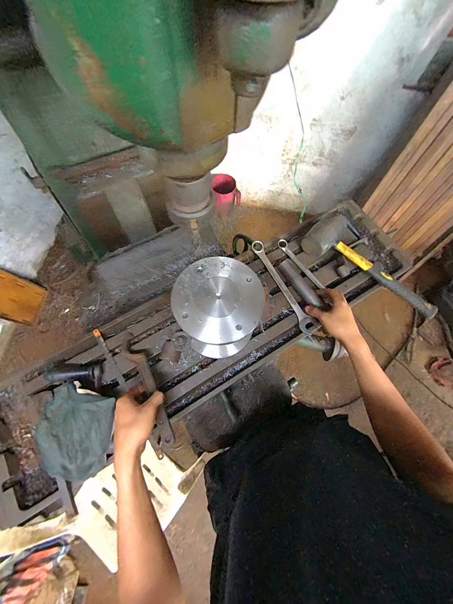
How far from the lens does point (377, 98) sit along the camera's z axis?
112.2 cm

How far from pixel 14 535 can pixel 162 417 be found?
0.718 metres

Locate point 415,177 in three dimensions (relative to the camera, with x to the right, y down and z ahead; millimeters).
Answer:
(840, -556, 1100)

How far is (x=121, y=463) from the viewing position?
366 mm

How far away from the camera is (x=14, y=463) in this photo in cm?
48.3

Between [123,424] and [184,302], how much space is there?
21.8 centimetres

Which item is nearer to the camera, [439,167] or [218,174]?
[439,167]

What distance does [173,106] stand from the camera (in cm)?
14.1

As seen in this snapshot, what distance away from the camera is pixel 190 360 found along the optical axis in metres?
0.553

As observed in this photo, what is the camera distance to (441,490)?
36.3 centimetres

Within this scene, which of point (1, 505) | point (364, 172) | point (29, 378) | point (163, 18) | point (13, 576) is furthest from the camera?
point (364, 172)

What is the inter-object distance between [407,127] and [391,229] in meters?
0.472

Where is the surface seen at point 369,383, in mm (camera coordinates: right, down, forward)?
(258, 147, 444)

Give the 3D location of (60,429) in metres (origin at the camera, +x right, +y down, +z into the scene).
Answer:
(-0.324, 0.249, 0.483)

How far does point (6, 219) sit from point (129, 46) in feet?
5.526

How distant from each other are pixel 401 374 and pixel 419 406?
0.711 ft

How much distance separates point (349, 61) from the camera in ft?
3.382

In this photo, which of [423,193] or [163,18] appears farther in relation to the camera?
[423,193]

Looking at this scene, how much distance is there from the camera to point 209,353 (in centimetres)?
64.5

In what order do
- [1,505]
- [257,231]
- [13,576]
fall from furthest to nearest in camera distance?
[257,231]
[13,576]
[1,505]

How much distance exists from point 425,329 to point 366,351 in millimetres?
1496

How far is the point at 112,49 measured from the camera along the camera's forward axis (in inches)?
4.57
